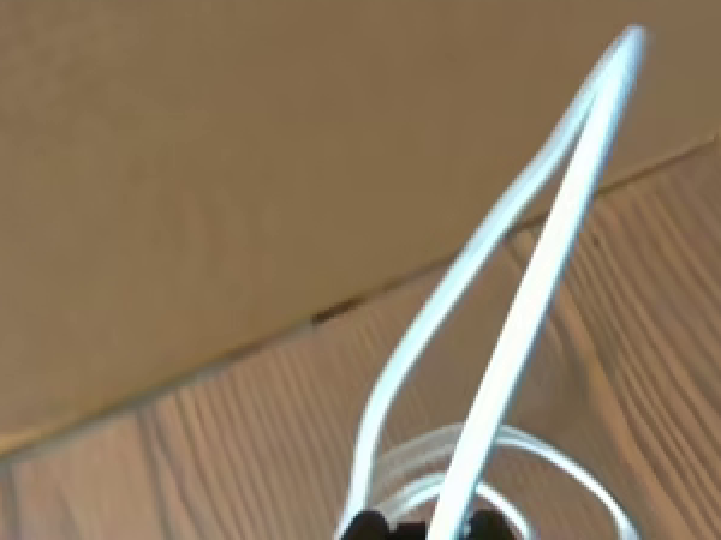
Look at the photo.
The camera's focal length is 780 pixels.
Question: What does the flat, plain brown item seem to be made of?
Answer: It seems to be made of cardboard.

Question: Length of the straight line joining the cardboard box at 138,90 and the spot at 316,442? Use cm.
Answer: Measured in 3D, the distance from the cardboard box at 138,90 to the spot at 316,442 is 17.4 centimetres.

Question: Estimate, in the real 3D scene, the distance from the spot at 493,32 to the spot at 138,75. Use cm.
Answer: The distance from the spot at 493,32 to the spot at 138,75 is 12.0 centimetres.

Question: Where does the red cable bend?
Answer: The cable is white, not red, and it bends sharply near the top right.

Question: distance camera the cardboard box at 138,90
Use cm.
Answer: The depth at the cardboard box at 138,90 is 24.6 centimetres.

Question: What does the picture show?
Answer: A looped white cable is seen close up, with a flat brown surface and wood grain behind it.

